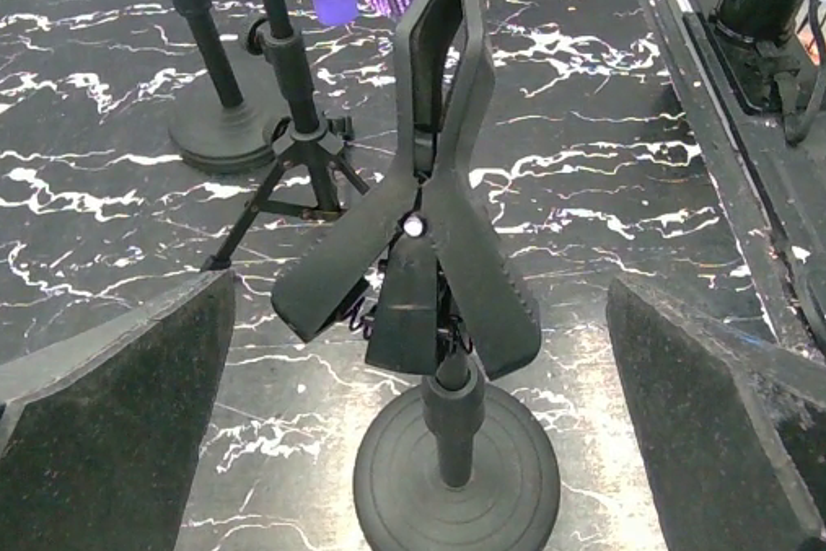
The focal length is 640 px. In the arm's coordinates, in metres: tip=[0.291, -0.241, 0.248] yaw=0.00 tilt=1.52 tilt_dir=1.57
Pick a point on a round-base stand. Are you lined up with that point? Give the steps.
Round-base stand: at (470, 538)
Spot straight below the gripper: (419, 288)
Error right in the picture ≈ 0.011 m
Error up in the picture ≈ -0.013 m
Picture right, in the arm's axes = (cos(yaw), sin(yaw)) = (cos(0.00), sin(0.00)) = (1.000, 0.000)
Picture up, in the arm's axes = (-sin(yaw), cos(yaw)) = (0.000, 1.000)
Move = error right × picture right + error up × picture up = 0.011 × (1.000, 0.000) + (-0.013) × (0.000, 1.000) = (0.011, -0.013) m
New position = tip + move = (0.291, -0.241) + (0.011, -0.013) = (0.302, -0.254) m
Distance to move = √(0.011² + (-0.013)²) = 0.017 m
Lined up (within 0.02 m)? 0.017 < 0.02, so yes
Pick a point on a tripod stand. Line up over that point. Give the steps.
Tripod stand: at (307, 141)
Spot straight below the gripper: (419, 288)
Error right in the picture ≈ -0.073 m
Error up in the picture ≈ 0.175 m
Picture right, in the arm's axes = (cos(yaw), sin(yaw)) = (cos(0.00), sin(0.00)) = (1.000, 0.000)
Picture up, in the arm's axes = (-sin(yaw), cos(yaw)) = (0.000, 1.000)
Move = error right × picture right + error up × picture up = -0.073 × (1.000, 0.000) + 0.175 × (0.000, 1.000) = (-0.073, 0.175) m
New position = tip + move = (0.291, -0.241) + (-0.073, 0.175) = (0.218, -0.066) m
Distance to move = √((-0.073)² + 0.175²) = 0.190 m
Lined up already (within 0.02 m)? 0.190 ≥ 0.02, so no
